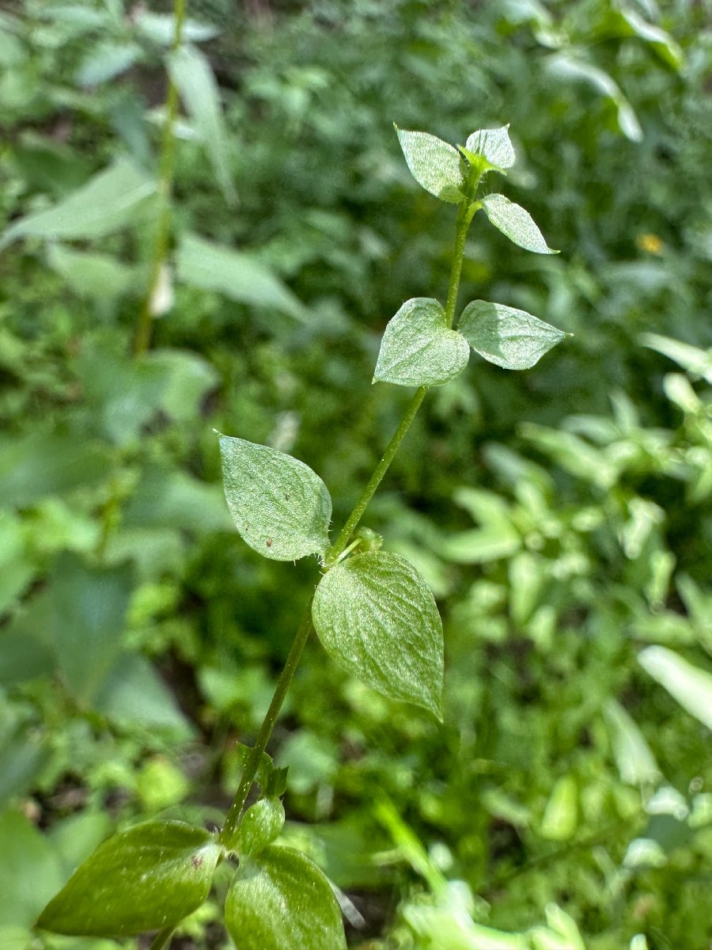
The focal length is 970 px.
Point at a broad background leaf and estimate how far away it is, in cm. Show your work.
Position in the image: (204, 110)
Edge pixels: (183, 46), (234, 203)
Span in the image = √((234 - 183)² + (203 - 46)²) = 165 px
Actual span ≈ 4.6 cm
Depth = focal length · actual span / span in the image = 970 · 4.6 / 165 = 27.0 cm
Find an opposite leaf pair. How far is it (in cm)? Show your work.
Position in the image: (351, 589)
Edge pixels: (222, 435), (438, 714)
Span in the image = √((438 - 222)² + (714 - 435)²) = 353 px
Actual span ≈ 4.5 cm
Depth = focal length · actual span / span in the image = 970 · 4.5 / 353 = 12.4 cm
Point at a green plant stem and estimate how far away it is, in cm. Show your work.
Position in the image: (333, 552)
Edge pixels: (225, 844), (475, 205)
Span in the image = √((475 - 225)² + (844 - 205)²) = 686 px
Actual span ≈ 8.7 cm
Depth = focal length · actual span / span in the image = 970 · 8.7 / 686 = 12.3 cm
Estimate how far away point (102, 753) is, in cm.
35.9
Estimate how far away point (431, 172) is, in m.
0.121
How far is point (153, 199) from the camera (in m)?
0.279
